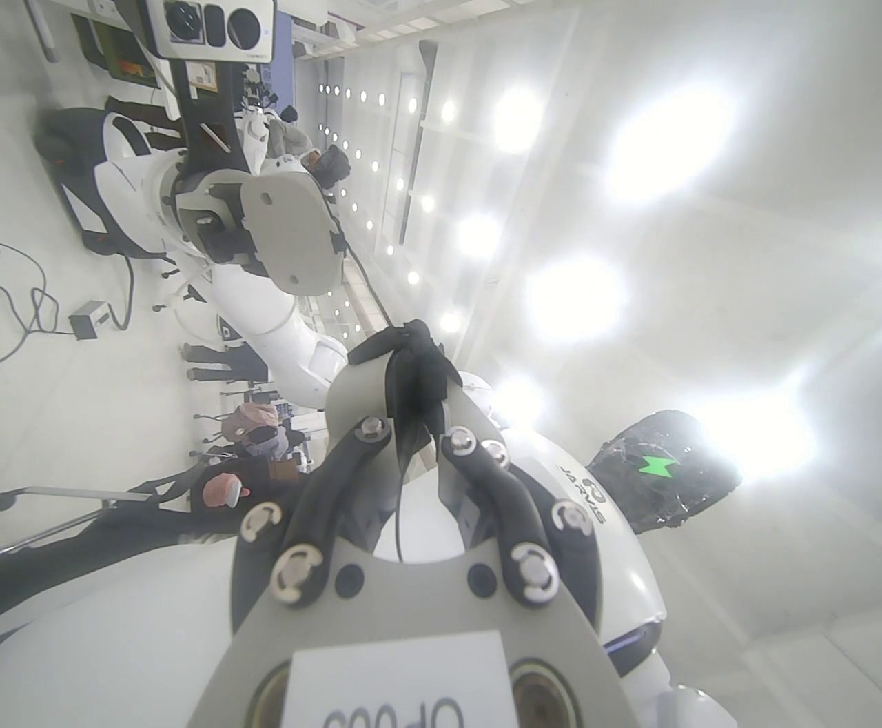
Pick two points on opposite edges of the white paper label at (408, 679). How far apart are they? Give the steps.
Physical span ≈ 3.4 cm
Edges: (287, 679), (508, 679)
Apparent span = 508 − 287 = 221 px
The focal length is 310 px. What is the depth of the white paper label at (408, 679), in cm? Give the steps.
Depth = focal length × physical span ÷ apparent span = 310 × 3.4 ÷ 221 = 4.8 cm
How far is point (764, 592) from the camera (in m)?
2.998
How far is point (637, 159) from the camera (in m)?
3.238
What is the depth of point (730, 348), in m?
2.875
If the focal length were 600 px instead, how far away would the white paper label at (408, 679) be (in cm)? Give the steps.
Depth = focal length × physical span ÷ apparent span = 600 × 3.4 ÷ 221 = 9.2 cm
